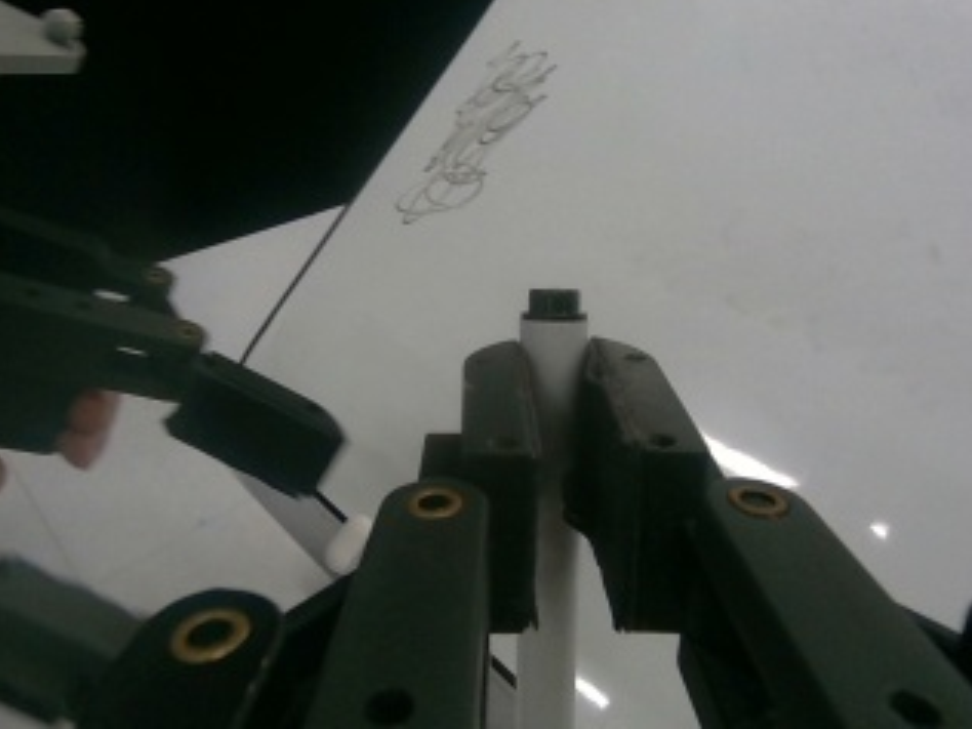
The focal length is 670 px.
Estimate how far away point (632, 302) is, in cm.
24.4
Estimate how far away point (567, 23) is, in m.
0.32
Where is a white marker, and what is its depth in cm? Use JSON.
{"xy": [555, 336], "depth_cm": 11.1}
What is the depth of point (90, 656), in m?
0.11
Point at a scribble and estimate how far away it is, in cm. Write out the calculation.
Position in the image: (475, 130)
Edges: (417, 221), (537, 53)
Size in the image = √((537 − 417)² + (221 − 53)²) = 206 px
Physical size ≈ 10.0 cm
Depth = focal length × physical size / size in the image = 670 × 10.0 / 206 = 32.5 cm
